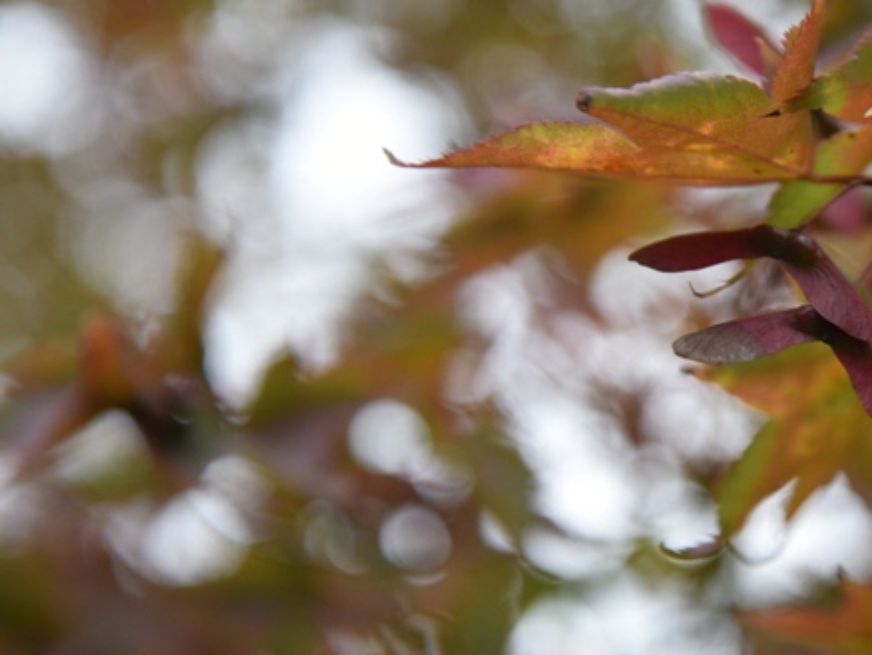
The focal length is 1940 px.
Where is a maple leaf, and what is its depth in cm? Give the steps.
Position in the image: (681, 120)
Endpoints: (399, 164), (809, 80)
Apparent size = √((809 - 399)² + (164 - 80)²) = 419 px
Real size ≈ 4.2 cm
Depth = focal length × real size / apparent size = 1940 × 4.2 / 419 = 19.4 cm
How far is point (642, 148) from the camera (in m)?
0.196
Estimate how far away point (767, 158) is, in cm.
20.5
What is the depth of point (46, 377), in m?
0.277
